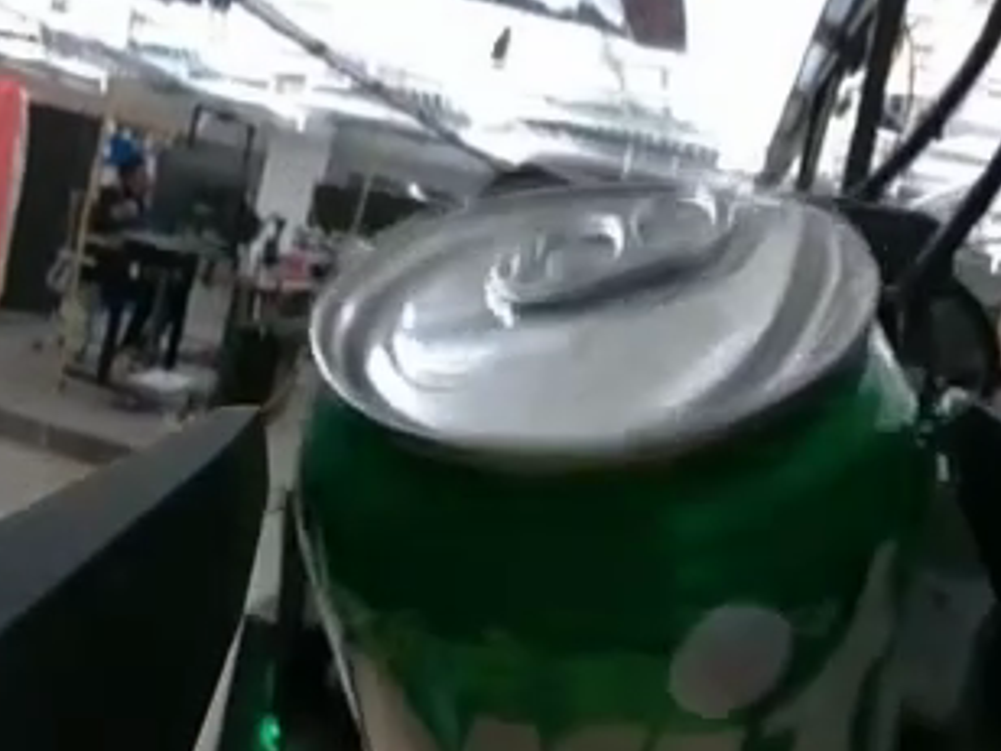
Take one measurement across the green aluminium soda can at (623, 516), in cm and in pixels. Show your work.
Actual size ≈ 6.1 cm
Edge pixels: (300, 516), (918, 516)
Apparent size = 918 − 300 = 618 px
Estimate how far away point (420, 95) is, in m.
5.403
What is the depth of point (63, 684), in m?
0.069
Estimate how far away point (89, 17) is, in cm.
529.2
